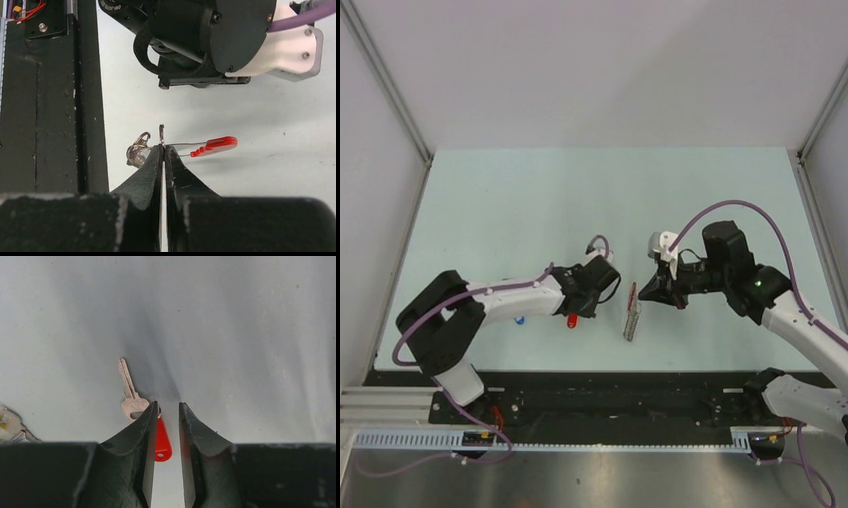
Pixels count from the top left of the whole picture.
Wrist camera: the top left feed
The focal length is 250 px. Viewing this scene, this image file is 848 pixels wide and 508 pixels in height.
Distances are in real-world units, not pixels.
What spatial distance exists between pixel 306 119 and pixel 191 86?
0.546ft

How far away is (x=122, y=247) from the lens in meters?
0.036

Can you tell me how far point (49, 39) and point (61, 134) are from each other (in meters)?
0.169

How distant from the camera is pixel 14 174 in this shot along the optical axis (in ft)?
1.139

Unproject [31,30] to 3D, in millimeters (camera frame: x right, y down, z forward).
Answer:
(-229, -160, 408)

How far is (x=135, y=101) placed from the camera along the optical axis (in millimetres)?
368

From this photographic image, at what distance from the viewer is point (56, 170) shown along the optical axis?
1.131 feet

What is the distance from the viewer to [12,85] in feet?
1.270

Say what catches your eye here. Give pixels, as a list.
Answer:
- silvery clasp (138,151)

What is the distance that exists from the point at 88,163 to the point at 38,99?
129 mm

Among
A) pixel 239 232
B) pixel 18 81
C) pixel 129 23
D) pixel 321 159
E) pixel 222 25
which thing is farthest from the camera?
pixel 18 81

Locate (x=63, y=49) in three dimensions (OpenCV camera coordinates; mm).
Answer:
(-172, -125, 398)

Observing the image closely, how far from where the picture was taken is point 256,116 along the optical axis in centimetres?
34.6

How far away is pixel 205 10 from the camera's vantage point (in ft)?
0.403

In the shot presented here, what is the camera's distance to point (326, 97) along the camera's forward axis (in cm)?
34.6

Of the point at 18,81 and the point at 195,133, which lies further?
the point at 18,81

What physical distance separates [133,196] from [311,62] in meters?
0.176

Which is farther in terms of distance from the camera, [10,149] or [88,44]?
[88,44]
